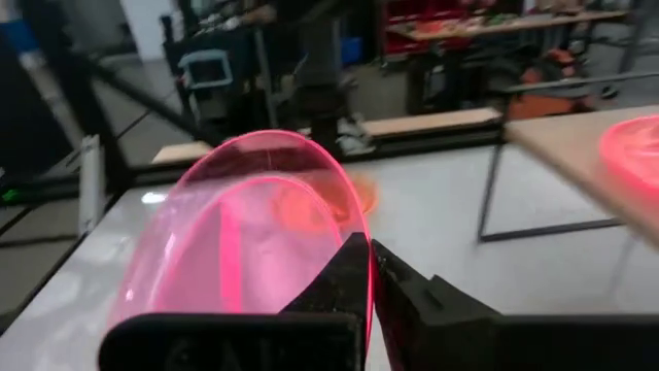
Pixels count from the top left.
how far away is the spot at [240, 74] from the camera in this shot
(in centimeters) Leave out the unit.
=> 239.8
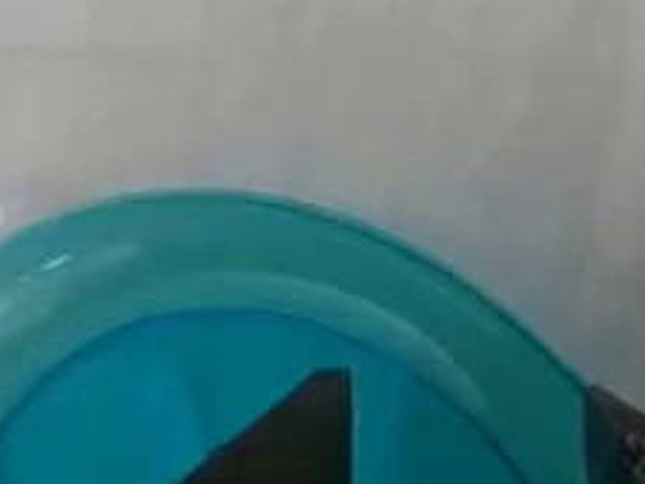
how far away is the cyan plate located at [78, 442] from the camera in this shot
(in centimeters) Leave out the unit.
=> 17.0
